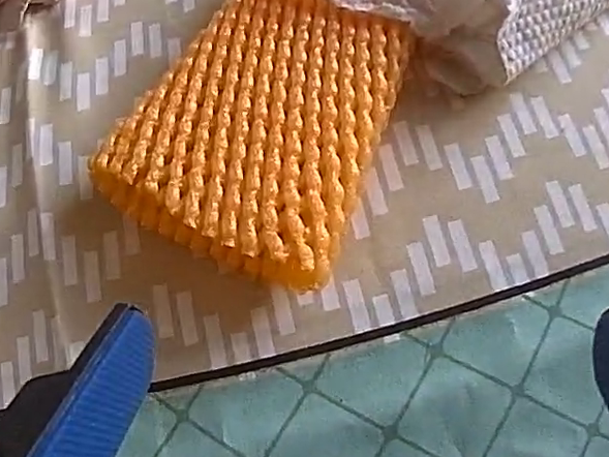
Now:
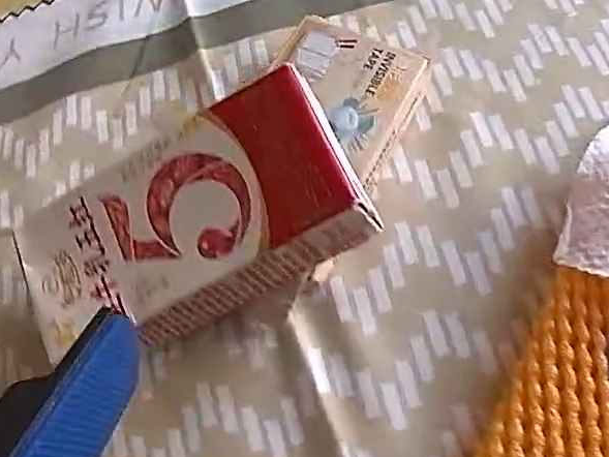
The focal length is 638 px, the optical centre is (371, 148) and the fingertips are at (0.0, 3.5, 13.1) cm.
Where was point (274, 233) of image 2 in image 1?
out of view
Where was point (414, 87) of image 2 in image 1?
out of view
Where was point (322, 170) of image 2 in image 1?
out of view
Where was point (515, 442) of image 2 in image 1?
[155, 101]
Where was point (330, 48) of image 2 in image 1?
out of view
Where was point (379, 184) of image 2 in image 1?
out of view
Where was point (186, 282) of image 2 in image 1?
out of view
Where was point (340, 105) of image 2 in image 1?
out of view
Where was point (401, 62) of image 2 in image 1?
out of view
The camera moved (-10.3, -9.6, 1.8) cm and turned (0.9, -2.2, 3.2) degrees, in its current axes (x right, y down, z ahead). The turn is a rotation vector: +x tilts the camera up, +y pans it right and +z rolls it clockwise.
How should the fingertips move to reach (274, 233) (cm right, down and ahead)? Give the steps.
In image 1: out of view, so can't triangulate
Depth by eye ~ 17.5 cm
Right of the camera = (x - centre x) * depth / focal length = (274 - 371) * 17.5 / 638 = -2.7 cm
Down from the camera = (y - centre y) * depth / focal length = (233 - 148) * 17.5 / 638 = 2.3 cm
Offset = (right, down, depth) - fingertips = (-2.7, 2.3, 17.5) - (0.0, 3.5, 13.1) = (-2.7, -1.2, 4.4) cm
Would closing now pinch that exact spot? no
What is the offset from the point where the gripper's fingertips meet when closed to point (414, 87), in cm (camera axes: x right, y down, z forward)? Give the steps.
In image 1: out of view, so can't triangulate
Depth by eye ~ 24.5 cm
Right of the camera = (x - centre x) * depth / focal length = (414 - 371) * 24.5 / 638 = 1.7 cm
Down from the camera = (y - centre y) * depth / focal length = (87 - 148) * 24.5 / 638 = -2.3 cm
Offset = (right, down, depth) - fingertips = (1.7, -2.3, 24.5) - (0.0, 3.5, 13.1) = (1.7, -5.8, 11.4) cm
Would closing now pinch that exact spot? no
